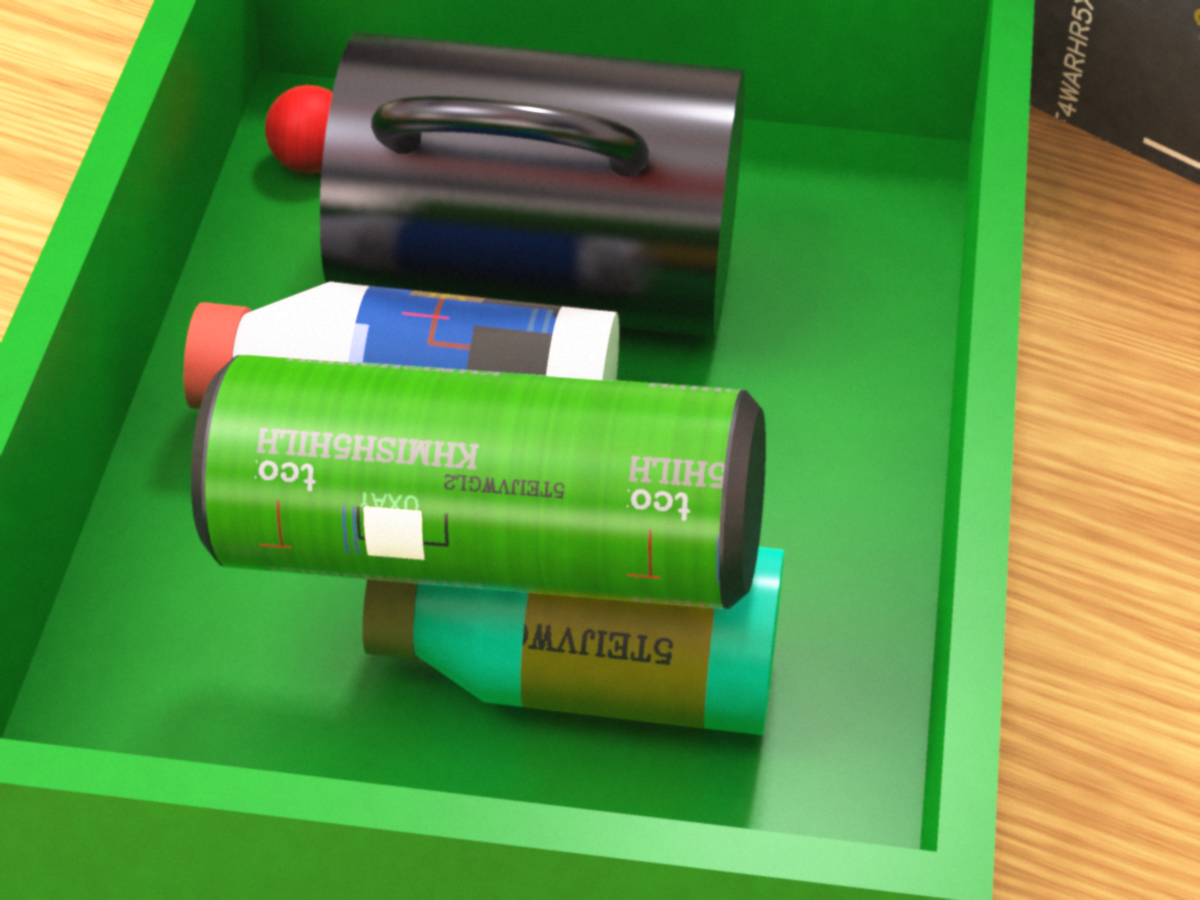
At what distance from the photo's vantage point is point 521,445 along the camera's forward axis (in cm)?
66.9

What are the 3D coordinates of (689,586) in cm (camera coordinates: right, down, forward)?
(2.1, 3.2, 67.1)

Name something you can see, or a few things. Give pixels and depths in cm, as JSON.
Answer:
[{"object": "can", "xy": [481, 479], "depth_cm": 66.8}, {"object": "bottle", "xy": [591, 649], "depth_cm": 70.7}]

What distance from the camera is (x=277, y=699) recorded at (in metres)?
0.74

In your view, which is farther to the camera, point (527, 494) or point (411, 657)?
point (411, 657)

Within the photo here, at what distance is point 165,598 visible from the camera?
766mm

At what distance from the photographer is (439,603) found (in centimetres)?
71.6

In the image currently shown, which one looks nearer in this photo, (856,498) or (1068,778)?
(1068,778)

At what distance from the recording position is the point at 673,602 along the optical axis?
681 millimetres

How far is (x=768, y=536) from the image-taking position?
0.79 meters

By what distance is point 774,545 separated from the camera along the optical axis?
785 millimetres

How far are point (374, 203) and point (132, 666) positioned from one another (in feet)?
0.49

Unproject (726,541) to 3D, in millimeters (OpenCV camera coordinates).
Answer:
(29, 21, 662)

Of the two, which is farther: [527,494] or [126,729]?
[126,729]

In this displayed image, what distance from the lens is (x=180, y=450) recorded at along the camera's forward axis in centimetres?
80.8

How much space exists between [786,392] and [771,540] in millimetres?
62

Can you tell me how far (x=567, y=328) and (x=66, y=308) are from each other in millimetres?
135

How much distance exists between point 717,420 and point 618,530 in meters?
0.04
